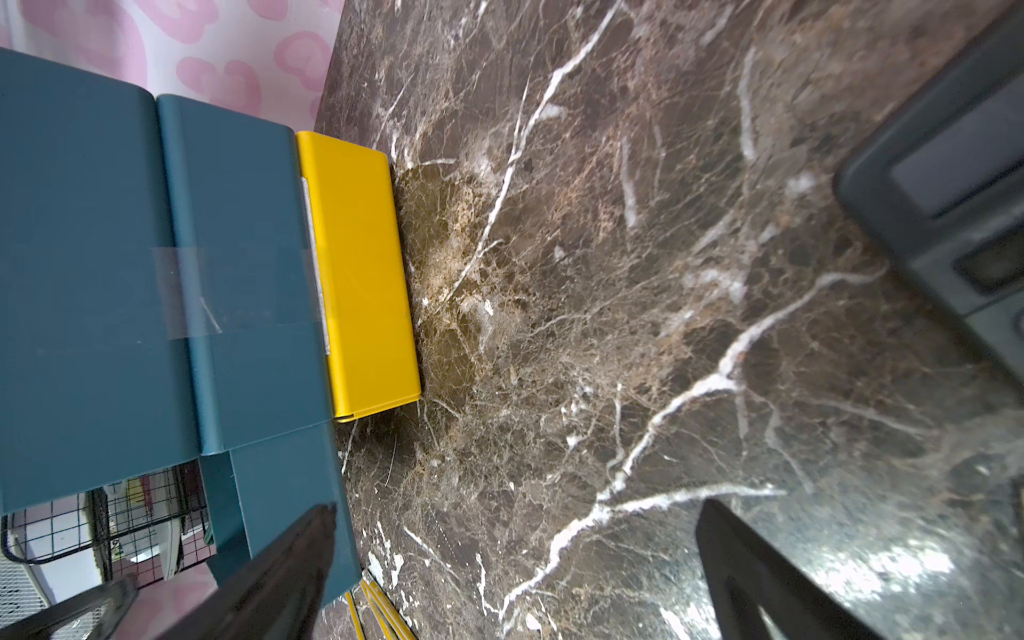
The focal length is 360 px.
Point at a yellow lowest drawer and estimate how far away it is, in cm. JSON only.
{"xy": [360, 278], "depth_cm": 27.7}
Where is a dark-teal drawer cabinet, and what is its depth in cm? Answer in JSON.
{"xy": [83, 278], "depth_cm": 17.6}
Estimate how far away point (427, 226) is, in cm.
29.7
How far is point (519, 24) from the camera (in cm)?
21.9
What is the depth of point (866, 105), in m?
0.124
